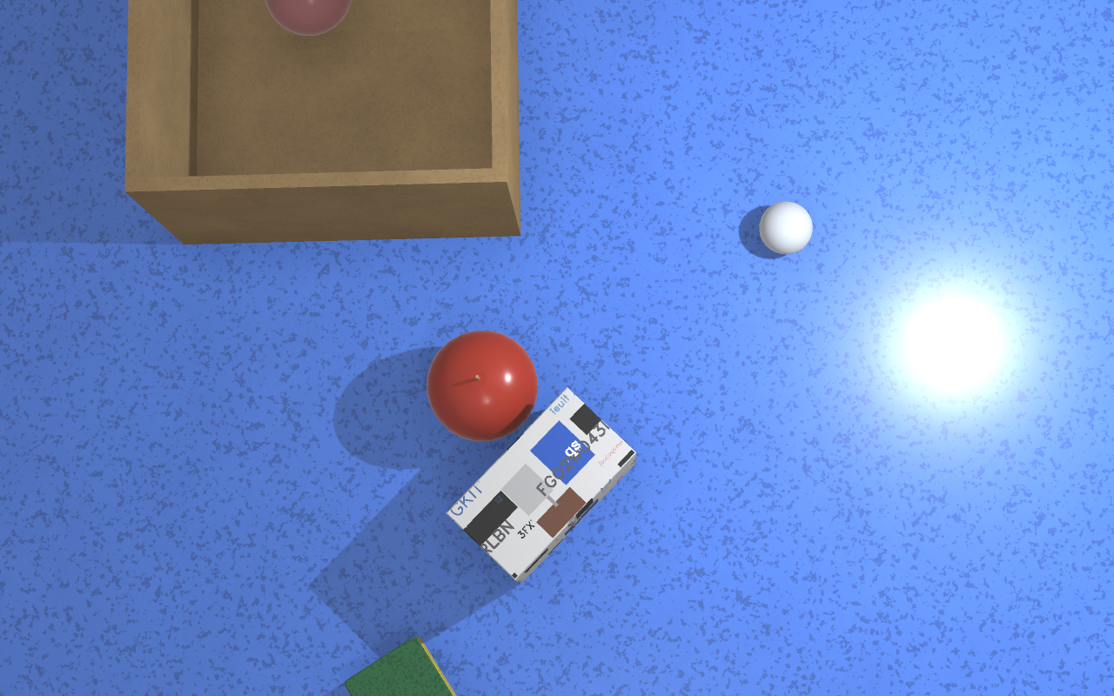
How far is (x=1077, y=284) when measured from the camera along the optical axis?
137.9 cm

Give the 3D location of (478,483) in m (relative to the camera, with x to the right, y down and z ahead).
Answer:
(-0.056, 0.095, 1.290)

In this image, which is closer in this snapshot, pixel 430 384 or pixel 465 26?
pixel 430 384

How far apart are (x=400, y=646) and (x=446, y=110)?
411mm

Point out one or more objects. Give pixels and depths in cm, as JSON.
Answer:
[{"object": "ball", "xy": [786, 227], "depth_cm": 135.4}]

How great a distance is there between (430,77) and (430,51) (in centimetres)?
2.1

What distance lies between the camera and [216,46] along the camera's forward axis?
4.693 ft

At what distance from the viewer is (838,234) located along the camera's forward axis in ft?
4.567

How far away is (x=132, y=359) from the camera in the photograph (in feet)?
4.583

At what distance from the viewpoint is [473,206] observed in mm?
1303

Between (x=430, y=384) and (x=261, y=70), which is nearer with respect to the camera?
(x=430, y=384)

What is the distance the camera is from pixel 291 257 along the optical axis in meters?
1.405

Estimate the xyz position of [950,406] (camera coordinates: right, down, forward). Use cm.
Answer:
(29.5, 4.4, 136.9)

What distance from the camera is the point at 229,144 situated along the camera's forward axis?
4.651 feet

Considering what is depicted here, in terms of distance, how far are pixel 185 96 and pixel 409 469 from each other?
0.330 metres

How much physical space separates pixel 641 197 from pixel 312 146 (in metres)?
0.258

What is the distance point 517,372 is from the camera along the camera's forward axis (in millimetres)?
1317
